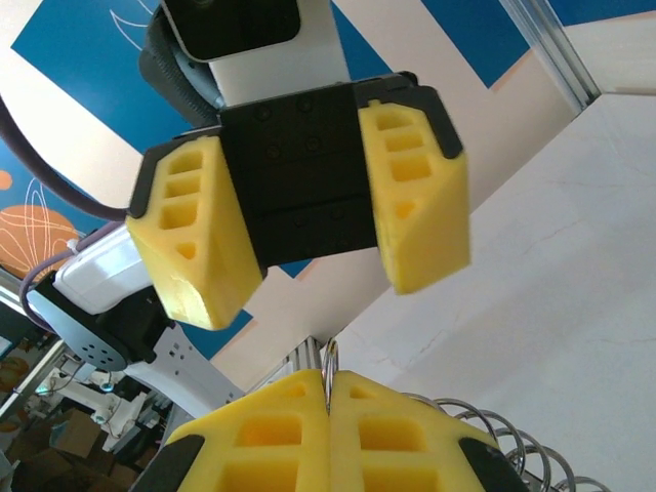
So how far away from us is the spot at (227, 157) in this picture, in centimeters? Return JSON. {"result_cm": 14.5}
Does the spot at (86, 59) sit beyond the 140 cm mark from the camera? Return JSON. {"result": false}
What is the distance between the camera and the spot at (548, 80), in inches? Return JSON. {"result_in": 29.2}
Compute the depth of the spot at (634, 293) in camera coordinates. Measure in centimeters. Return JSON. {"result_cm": 43.0}
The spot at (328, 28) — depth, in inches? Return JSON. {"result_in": 5.5}
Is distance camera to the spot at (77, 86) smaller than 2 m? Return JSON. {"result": true}
